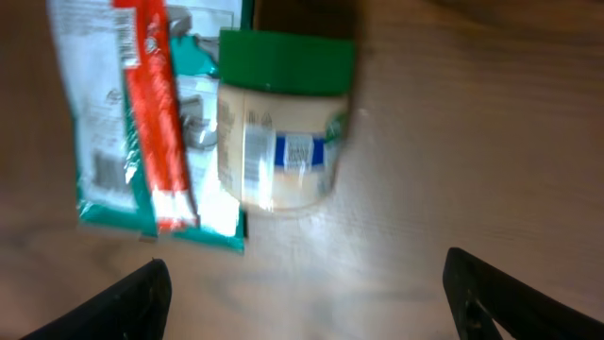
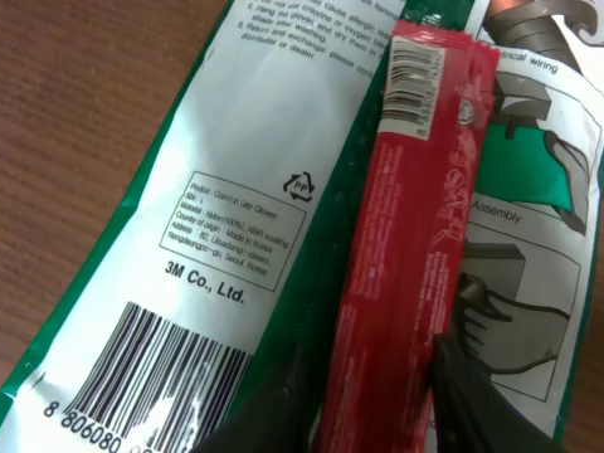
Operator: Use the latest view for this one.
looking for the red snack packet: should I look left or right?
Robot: Right
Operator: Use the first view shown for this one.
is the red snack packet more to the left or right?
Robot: Left
